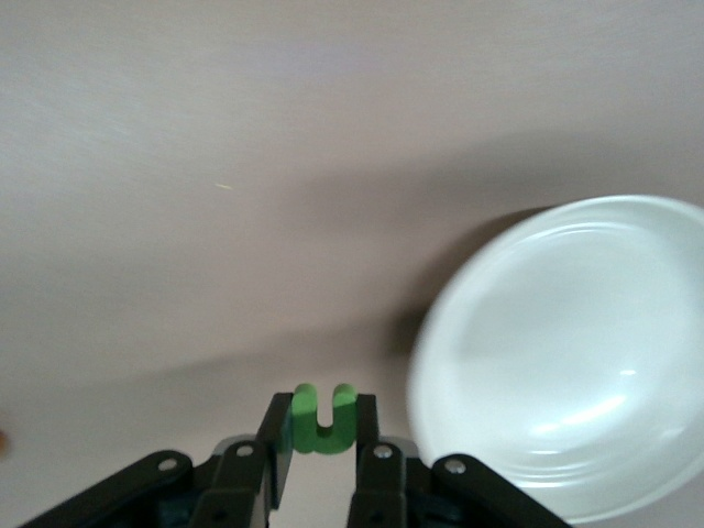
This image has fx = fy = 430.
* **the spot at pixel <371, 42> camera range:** 198 mm
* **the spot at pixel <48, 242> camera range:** 211 mm
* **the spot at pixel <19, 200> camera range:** 205 mm
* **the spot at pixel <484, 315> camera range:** 232 mm
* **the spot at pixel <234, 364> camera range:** 237 mm
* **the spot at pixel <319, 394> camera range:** 245 mm
